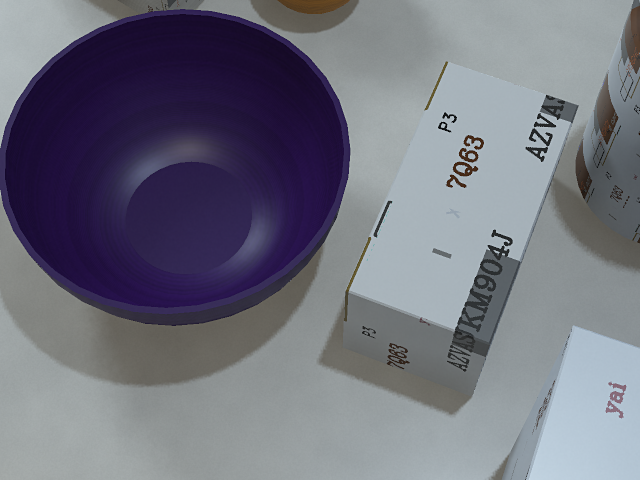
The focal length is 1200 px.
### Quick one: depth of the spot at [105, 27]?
~0.587 metres

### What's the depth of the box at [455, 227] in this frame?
~0.538 metres

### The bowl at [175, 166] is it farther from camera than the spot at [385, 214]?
yes

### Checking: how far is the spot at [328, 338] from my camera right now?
~0.589 metres

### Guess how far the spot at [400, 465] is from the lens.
~0.561 metres

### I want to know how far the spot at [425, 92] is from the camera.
~0.652 metres

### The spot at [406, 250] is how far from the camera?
~0.533 metres

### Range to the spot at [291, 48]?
~0.581 metres

